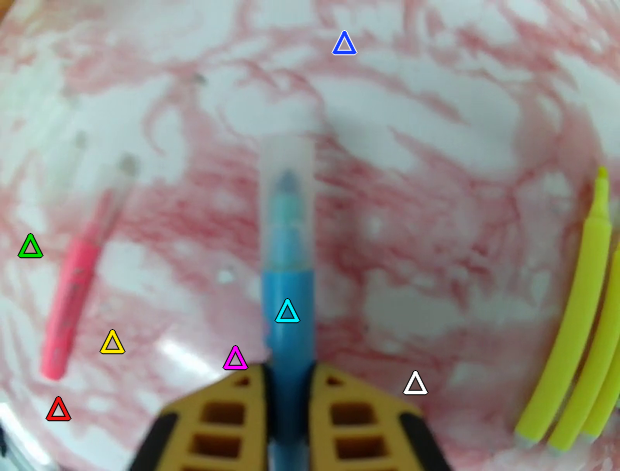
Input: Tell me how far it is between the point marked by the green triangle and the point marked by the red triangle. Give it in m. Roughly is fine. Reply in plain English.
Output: The Euclidean distance from the point marked by the green triangle to the point marked by the red triangle measures 0.11 metres.
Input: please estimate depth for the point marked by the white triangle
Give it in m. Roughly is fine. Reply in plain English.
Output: The distance from the camera to the point marked by the white triangle comes out to 0.10 metres.
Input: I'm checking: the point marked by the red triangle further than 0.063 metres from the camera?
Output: Yes.
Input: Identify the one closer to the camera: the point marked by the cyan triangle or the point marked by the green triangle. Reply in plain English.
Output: Between the point marked by the cyan triangle and the point marked by the green triangle, the one closer to the camera is the point marked by the cyan triangle.
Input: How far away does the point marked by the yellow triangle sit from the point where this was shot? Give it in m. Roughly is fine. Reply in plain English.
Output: The point marked by the yellow triangle lies at roughly 0.13 metres from the camera.
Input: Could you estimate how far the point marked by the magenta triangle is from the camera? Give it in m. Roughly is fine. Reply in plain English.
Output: From the viewpoint of this photo, the point marked by the magenta triangle is 0.12 metres away.
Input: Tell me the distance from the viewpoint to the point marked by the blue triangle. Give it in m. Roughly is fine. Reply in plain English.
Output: The distance between the lens and the point marked by the blue triangle is 0.12 metres.
